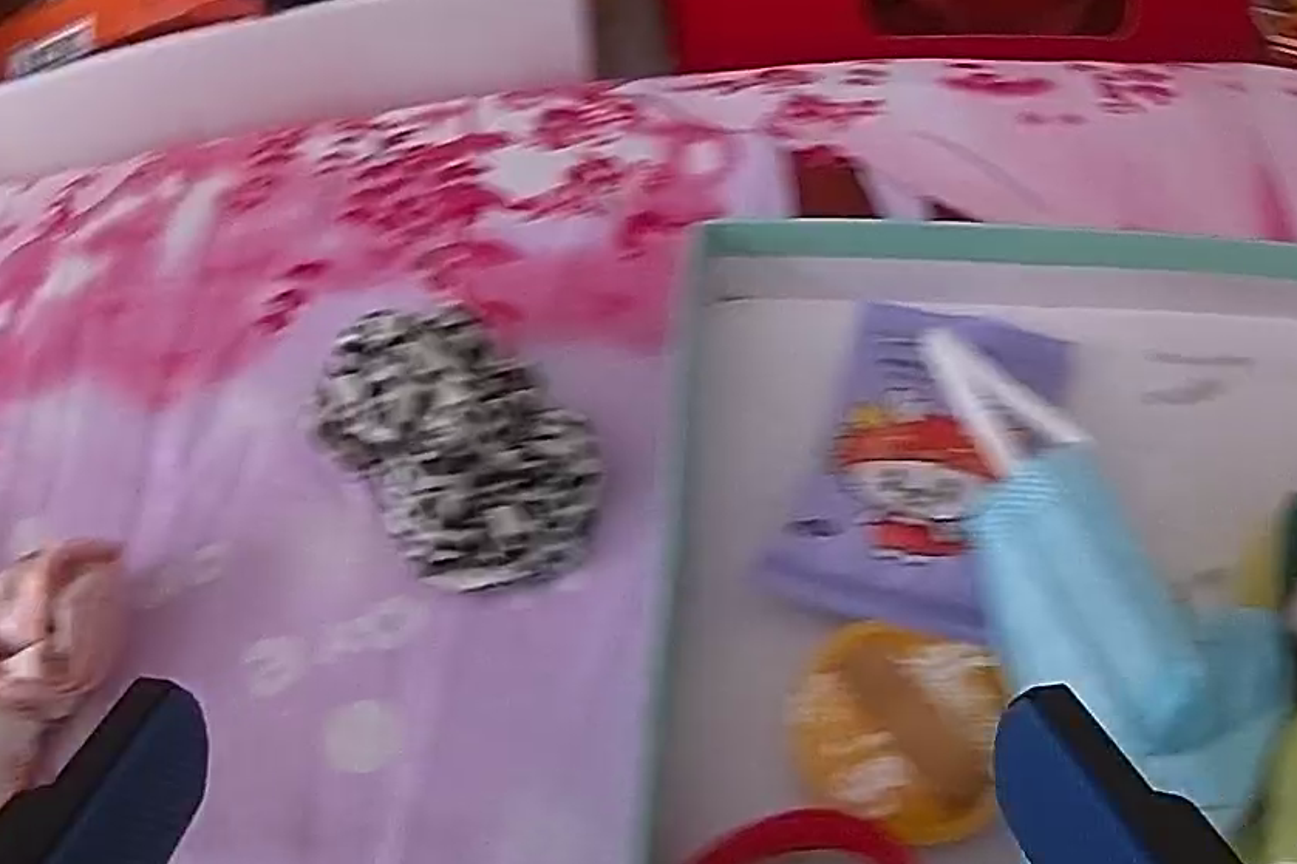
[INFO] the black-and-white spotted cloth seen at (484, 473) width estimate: 50 mm
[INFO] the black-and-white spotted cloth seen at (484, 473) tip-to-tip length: 79 mm
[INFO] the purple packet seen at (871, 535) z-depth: 211 mm
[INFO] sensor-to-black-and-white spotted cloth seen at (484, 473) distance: 230 mm
